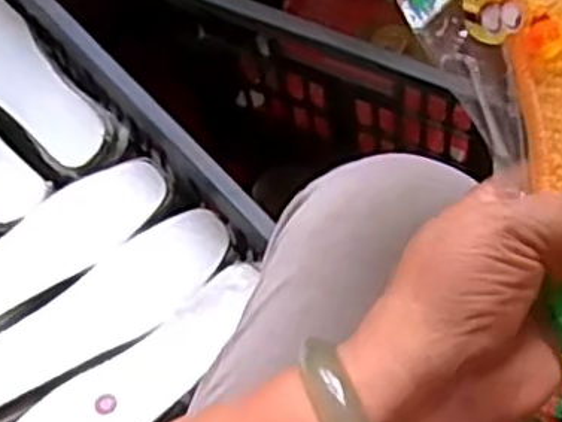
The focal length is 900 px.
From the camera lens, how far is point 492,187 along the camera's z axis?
1.084 feet

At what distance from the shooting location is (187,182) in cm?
72.6

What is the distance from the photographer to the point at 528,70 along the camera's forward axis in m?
0.325

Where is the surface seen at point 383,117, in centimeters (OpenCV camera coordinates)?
(9.7, -8.5, 82.3)

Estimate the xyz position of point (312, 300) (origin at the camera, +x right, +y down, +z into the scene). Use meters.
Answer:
(0.016, 0.042, 0.422)

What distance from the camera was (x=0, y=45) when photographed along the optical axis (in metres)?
0.811

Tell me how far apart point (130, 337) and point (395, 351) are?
405 mm

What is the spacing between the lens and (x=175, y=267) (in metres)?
0.685

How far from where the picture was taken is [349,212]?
432 millimetres

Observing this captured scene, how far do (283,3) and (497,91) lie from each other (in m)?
0.689

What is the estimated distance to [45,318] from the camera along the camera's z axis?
2.255ft

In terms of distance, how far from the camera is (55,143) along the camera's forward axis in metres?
0.766

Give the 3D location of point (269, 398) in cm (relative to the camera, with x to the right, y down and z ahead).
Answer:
(-0.3, 6.2, 29.3)

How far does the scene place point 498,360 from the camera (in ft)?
0.961
